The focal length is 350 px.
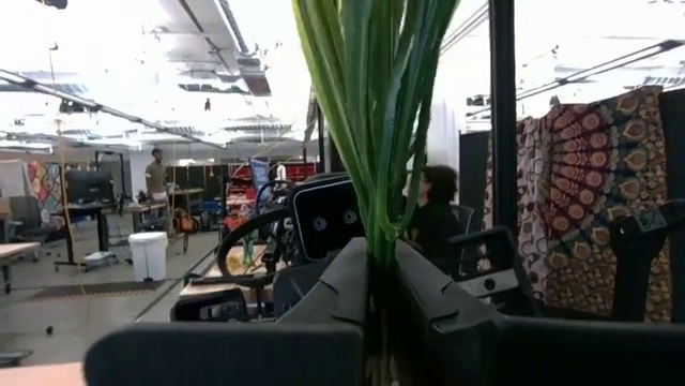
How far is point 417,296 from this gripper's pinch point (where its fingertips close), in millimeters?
41

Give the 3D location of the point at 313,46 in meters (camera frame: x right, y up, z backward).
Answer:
(-0.008, 0.037, -0.087)

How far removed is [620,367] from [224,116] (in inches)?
219.39

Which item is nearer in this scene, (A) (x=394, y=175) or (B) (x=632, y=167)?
(A) (x=394, y=175)

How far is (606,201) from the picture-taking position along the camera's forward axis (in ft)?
7.426

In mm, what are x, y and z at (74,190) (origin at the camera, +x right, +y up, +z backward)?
(-3848, 79, -4881)

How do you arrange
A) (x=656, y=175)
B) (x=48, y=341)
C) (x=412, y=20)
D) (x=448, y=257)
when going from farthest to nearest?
1. (x=48, y=341)
2. (x=656, y=175)
3. (x=448, y=257)
4. (x=412, y=20)

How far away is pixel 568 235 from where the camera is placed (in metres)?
2.546

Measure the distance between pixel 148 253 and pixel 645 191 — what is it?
16.312 ft

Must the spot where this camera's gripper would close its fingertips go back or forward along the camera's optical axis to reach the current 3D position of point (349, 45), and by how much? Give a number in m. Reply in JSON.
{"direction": "back", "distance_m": 0.027}

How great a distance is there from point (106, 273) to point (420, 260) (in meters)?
5.751

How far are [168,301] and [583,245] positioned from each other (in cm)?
388.3

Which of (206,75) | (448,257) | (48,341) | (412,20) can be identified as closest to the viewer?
(412,20)

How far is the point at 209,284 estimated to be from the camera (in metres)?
1.693

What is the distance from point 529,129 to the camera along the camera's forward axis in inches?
116.81

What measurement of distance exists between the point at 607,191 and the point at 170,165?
5418mm

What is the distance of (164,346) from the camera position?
3.5 cm

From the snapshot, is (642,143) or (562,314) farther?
(562,314)

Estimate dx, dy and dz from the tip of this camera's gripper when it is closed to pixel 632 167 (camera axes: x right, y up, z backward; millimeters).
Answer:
(1756, 191, -1997)

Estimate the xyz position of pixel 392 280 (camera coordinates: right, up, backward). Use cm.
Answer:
(1.2, -2.1, -8.4)

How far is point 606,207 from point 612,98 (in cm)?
70.4

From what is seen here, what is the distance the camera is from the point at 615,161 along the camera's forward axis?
7.192 ft

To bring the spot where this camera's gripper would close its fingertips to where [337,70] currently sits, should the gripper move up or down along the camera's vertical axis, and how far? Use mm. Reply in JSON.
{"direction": "up", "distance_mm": 50}

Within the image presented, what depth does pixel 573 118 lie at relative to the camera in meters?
2.453

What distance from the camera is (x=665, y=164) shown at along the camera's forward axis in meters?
1.957

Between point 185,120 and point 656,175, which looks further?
point 185,120

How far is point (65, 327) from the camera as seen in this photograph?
3161mm
